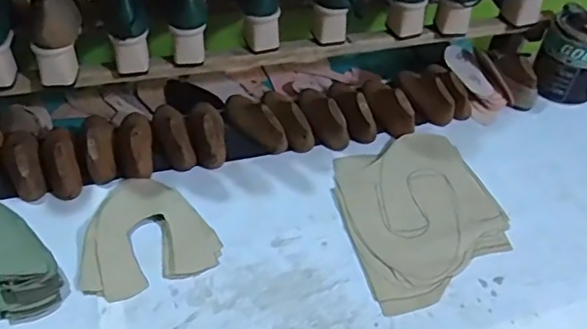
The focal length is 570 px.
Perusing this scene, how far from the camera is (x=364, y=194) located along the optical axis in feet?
2.687

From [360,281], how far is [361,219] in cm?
9.7

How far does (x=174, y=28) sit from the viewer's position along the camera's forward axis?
0.798 meters

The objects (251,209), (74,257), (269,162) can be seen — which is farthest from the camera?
(269,162)

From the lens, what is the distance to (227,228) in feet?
2.524

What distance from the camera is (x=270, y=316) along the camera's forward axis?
2.260ft

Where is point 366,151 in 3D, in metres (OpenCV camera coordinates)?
(0.116, -0.021, 0.912)

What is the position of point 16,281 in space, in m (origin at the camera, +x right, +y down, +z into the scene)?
(-0.323, 0.137, 0.644)

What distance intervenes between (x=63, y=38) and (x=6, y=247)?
28.7 centimetres

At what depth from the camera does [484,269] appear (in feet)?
2.467

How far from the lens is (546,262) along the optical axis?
0.770m

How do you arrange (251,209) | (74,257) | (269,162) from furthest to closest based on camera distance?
(269,162), (251,209), (74,257)

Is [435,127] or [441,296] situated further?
[435,127]

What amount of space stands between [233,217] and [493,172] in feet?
1.291

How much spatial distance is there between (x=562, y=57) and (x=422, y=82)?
226 millimetres

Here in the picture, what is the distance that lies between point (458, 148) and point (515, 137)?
0.099m

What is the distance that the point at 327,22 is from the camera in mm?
880

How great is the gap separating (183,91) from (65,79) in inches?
15.30

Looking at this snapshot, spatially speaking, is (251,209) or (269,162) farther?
(269,162)

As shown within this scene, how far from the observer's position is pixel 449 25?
928 millimetres

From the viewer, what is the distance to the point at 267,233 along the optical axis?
0.767 meters

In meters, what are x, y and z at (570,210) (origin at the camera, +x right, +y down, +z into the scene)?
(0.392, 0.065, 0.822)

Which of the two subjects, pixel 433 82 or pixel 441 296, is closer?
pixel 441 296
